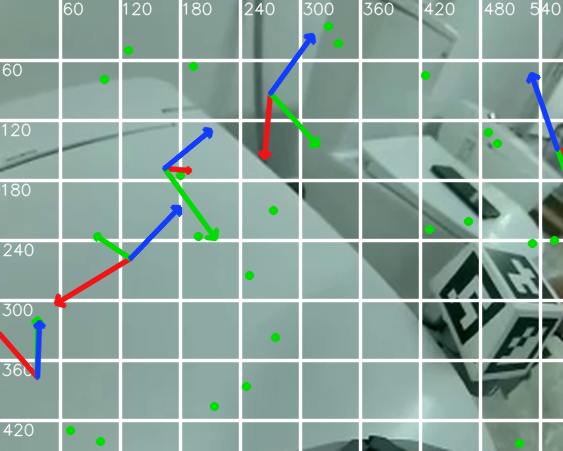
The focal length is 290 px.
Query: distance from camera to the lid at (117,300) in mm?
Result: Approx. 173 mm
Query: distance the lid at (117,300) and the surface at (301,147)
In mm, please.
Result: Approx. 614 mm
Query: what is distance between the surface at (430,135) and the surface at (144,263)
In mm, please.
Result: Approx. 1756 mm
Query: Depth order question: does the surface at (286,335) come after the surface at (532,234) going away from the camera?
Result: No
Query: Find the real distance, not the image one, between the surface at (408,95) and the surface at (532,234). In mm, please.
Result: Approx. 457 mm
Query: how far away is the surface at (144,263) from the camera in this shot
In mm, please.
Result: Approx. 199 mm
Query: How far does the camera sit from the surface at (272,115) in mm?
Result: Approx. 931 mm
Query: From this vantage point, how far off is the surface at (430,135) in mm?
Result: Approx. 1572 mm
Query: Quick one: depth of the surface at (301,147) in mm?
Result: Approx. 722 mm
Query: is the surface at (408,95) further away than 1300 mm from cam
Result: No
